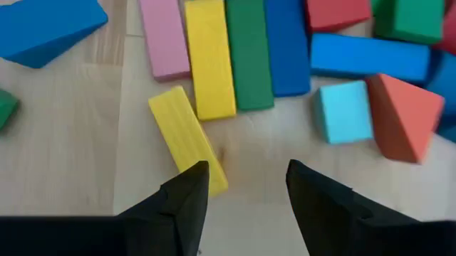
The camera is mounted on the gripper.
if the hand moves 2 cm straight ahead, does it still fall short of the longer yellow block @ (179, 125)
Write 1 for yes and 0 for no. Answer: 1
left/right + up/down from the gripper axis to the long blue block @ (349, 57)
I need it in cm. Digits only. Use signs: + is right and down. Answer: [6.6, -4.7]
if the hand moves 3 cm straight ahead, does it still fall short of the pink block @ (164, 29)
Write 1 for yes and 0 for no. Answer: 1
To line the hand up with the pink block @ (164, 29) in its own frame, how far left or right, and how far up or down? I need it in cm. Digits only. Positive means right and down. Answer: [-5.2, -6.4]
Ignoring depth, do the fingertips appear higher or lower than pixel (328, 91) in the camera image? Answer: lower
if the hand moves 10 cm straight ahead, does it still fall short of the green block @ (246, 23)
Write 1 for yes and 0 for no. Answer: 0
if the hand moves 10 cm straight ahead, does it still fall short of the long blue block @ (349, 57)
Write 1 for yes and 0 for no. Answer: 0
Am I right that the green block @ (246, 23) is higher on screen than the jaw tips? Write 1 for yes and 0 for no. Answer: 1
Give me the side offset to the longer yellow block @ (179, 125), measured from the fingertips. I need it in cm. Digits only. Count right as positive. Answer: -4.2
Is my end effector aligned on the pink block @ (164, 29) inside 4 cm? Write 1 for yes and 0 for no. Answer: 0
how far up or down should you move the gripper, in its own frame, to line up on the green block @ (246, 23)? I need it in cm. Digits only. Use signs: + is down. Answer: -6.7
